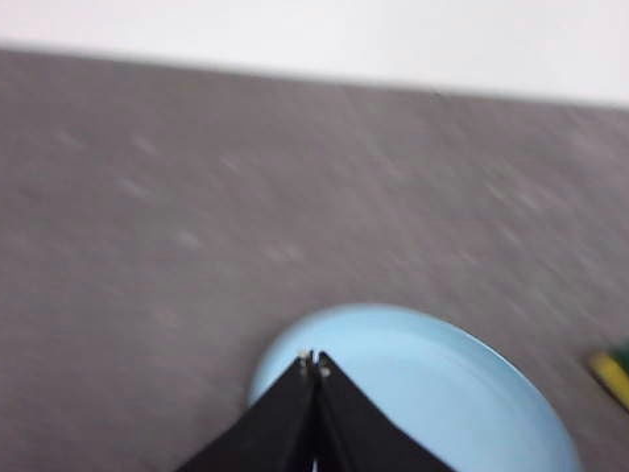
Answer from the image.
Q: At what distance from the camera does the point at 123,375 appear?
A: 36.4 centimetres
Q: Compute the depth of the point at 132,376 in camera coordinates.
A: 36.5 centimetres
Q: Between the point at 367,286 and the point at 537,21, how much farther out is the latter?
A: 36.0 centimetres
